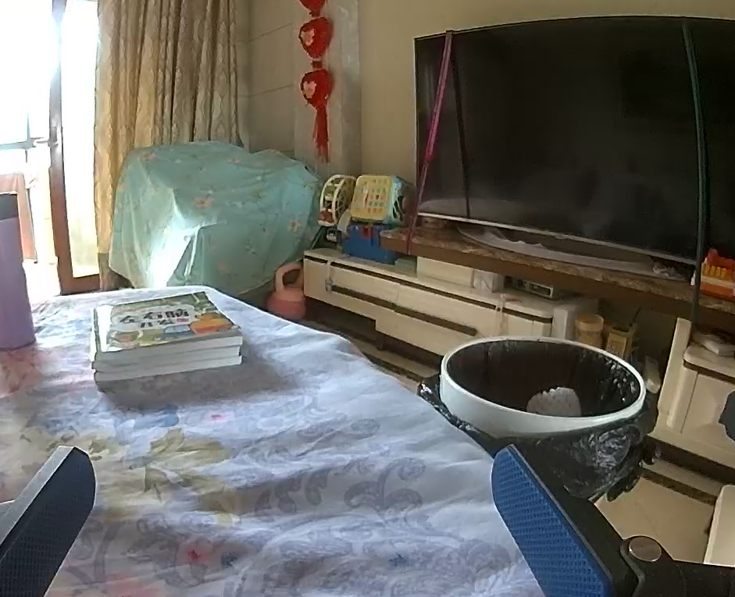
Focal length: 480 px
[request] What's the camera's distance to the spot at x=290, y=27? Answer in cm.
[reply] 245 cm
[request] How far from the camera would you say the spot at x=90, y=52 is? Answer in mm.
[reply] 2175 mm
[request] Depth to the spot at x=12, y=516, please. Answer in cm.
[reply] 6 cm
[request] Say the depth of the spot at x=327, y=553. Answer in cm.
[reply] 24 cm
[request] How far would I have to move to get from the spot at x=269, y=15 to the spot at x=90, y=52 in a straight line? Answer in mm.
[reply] 1084 mm
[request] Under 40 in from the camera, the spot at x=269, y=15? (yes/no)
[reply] no
